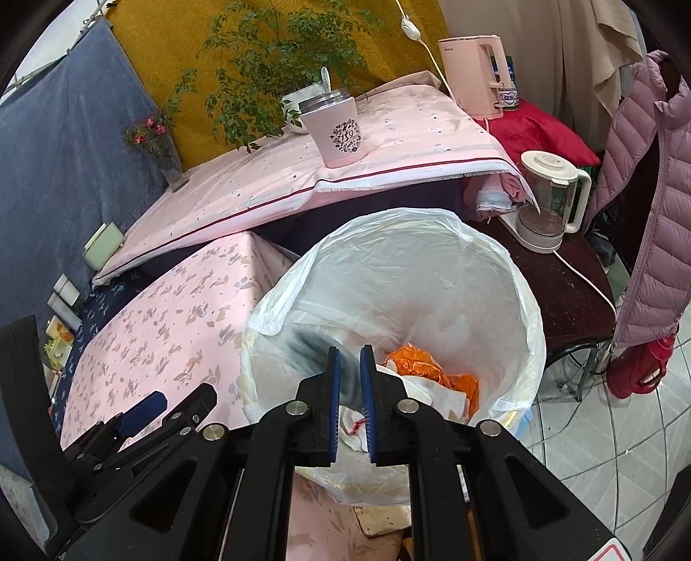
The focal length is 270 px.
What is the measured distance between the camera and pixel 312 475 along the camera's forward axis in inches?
5.33

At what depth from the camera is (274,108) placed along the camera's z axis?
61.3 centimetres

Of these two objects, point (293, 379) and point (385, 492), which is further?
point (293, 379)

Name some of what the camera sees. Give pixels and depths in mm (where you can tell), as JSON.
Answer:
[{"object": "bin bag", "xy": [497, 242]}, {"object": "grey pouch", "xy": [302, 350], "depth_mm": 270}]

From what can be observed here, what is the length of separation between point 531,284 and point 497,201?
10.11 inches

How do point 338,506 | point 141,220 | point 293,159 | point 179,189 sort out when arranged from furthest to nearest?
point 179,189, point 141,220, point 293,159, point 338,506

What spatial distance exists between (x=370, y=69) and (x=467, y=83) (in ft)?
1.16

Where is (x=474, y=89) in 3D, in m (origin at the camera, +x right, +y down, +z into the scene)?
(0.319, -0.501, 0.471)

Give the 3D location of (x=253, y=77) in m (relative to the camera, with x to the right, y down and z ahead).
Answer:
(-0.261, -0.589, 0.535)

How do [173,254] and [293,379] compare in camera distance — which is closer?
[293,379]

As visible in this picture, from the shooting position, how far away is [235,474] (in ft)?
0.20

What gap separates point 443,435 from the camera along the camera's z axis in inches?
2.46

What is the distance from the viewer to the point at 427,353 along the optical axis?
1.171ft

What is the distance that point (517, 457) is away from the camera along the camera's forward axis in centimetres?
5.0

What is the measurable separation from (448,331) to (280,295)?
217 millimetres

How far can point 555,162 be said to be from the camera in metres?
0.38

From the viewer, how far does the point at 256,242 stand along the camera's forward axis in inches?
17.27
